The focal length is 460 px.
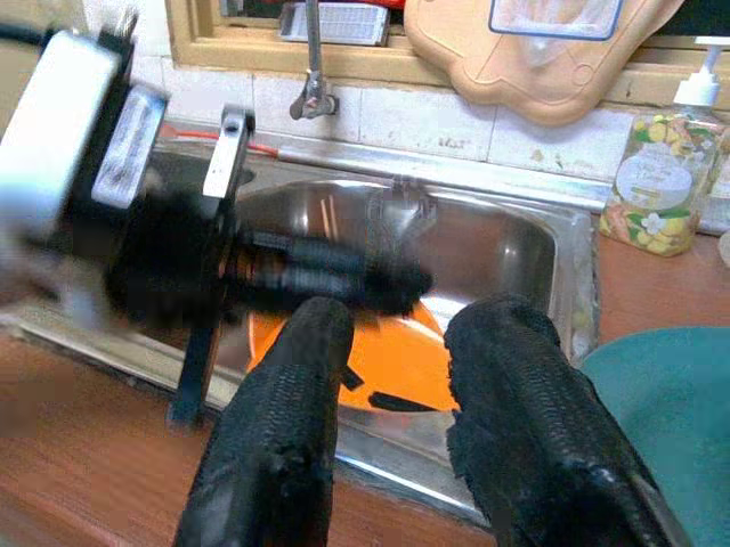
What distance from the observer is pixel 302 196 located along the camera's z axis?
0.591 metres

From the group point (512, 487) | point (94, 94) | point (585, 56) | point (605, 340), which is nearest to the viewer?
point (512, 487)

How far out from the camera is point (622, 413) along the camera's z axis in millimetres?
210

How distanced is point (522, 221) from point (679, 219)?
14.2cm

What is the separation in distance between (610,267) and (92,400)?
40.7 cm

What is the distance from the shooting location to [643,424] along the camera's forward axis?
0.689 feet

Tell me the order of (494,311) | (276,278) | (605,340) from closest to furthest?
1. (494,311)
2. (276,278)
3. (605,340)

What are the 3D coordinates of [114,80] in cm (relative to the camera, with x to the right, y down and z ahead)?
(-6.7, -5.1, 12.3)

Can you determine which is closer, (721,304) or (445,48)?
(721,304)

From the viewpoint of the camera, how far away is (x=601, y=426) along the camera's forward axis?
62 mm

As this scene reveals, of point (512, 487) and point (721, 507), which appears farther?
point (721, 507)

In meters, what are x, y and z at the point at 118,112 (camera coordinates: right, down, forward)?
(-0.067, -0.043, 0.125)

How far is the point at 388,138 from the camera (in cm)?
65.2

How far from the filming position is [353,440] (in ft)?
0.681

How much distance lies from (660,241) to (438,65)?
0.337m

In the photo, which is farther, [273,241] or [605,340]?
[605,340]

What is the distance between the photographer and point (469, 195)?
55.1 cm

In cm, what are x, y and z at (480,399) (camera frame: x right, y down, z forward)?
(2.0, 2.3, 7.9)

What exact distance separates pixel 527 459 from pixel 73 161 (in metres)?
0.121

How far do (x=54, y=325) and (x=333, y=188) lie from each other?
372mm

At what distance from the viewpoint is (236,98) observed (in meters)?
0.740

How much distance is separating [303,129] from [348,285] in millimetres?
580

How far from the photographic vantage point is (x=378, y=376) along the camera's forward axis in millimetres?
448
